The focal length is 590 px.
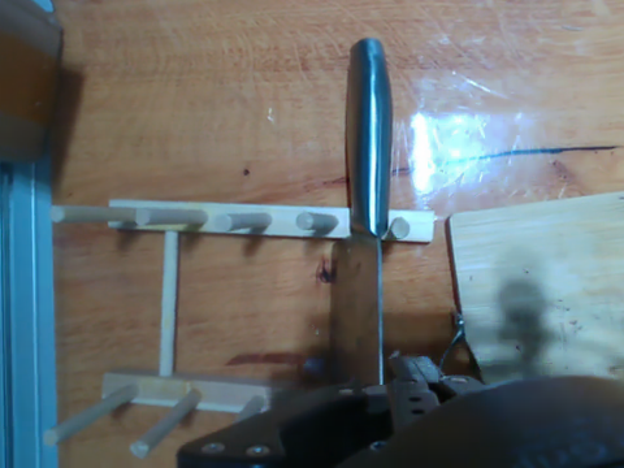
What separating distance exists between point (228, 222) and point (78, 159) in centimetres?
11.2

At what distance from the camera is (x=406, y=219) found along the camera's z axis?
35.8 cm

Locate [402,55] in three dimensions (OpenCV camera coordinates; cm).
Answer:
(5.6, -11.1, 36.5)

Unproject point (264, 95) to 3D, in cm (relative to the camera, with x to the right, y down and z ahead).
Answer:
(-3.0, -8.8, 37.4)

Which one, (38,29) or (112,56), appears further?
(112,56)

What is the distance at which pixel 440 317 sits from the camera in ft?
1.193

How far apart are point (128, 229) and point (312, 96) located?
0.147m

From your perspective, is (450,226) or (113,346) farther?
(113,346)

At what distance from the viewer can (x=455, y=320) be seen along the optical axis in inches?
13.99

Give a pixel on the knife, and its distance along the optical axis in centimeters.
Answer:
(369, 124), 31.3 centimeters

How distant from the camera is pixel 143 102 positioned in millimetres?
382

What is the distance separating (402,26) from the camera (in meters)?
0.365

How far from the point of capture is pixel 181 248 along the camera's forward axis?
1.245ft

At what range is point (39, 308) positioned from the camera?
1.277ft

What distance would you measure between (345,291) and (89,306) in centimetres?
17.0

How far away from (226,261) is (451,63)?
187mm

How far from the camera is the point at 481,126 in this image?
0.360 m

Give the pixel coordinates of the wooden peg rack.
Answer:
[167,319]
